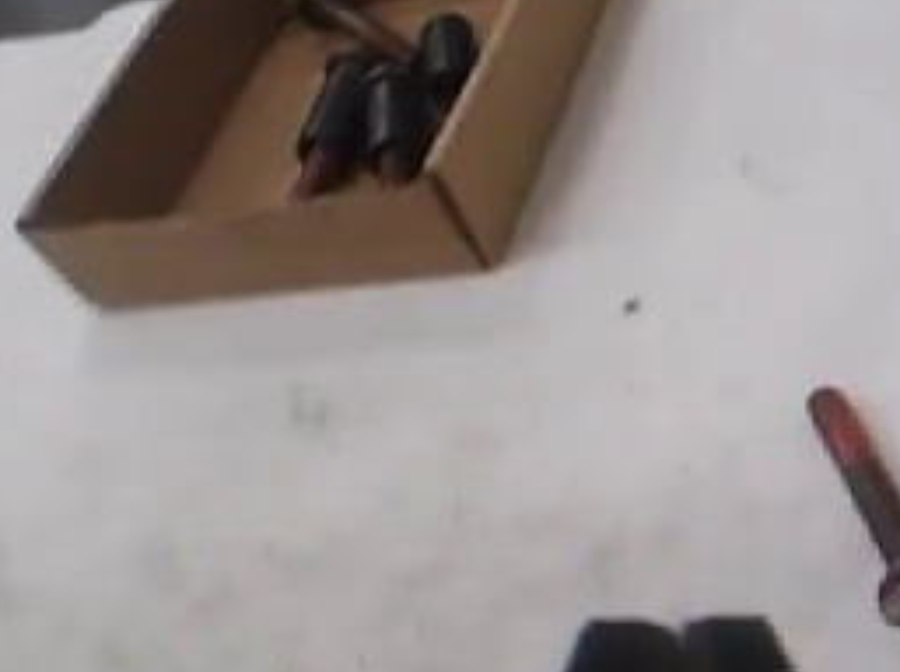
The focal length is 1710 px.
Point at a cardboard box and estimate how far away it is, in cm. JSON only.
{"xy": [197, 239], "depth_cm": 48.7}
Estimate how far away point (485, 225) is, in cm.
46.1
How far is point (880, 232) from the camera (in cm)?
41.9
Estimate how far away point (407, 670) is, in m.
0.376
